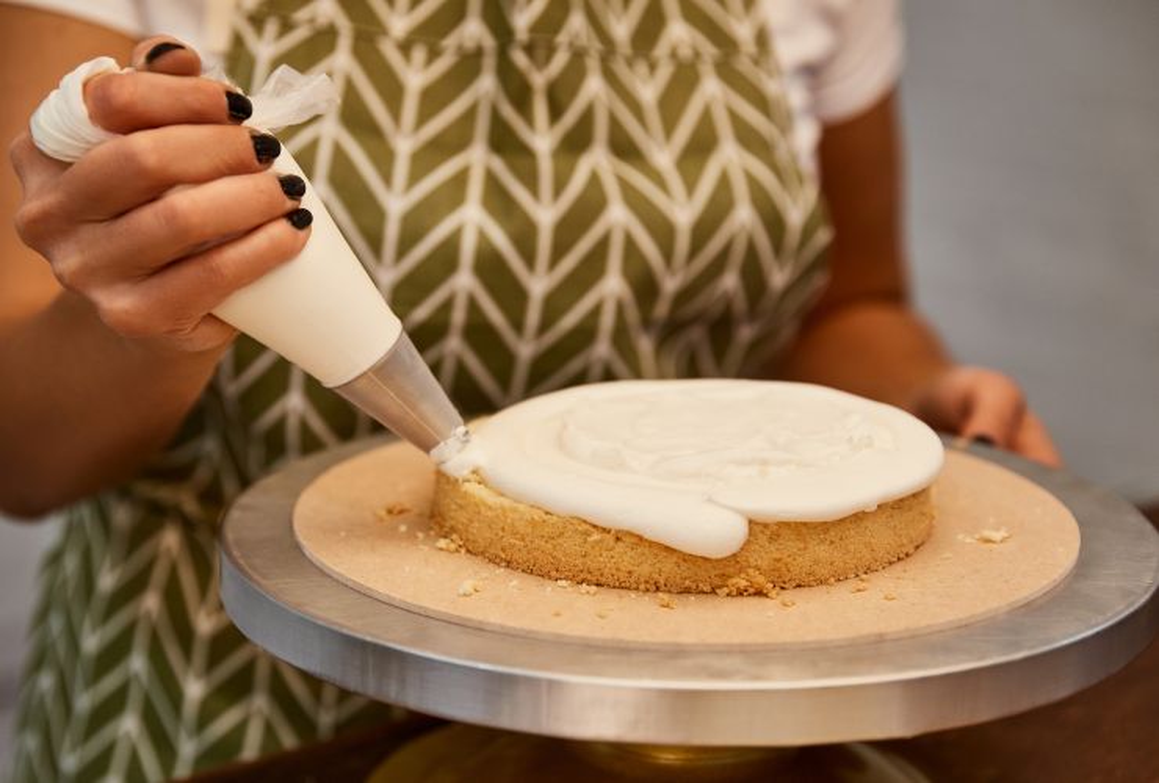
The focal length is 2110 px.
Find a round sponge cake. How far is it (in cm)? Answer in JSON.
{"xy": [691, 487], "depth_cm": 68.7}
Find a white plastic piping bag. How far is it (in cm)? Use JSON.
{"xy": [306, 284], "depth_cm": 65.4}
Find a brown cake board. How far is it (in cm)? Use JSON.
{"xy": [895, 600], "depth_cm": 66.8}
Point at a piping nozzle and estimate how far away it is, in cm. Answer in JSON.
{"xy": [409, 401], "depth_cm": 70.4}
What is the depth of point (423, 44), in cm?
90.7
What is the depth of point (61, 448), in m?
0.824
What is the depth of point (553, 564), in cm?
69.5
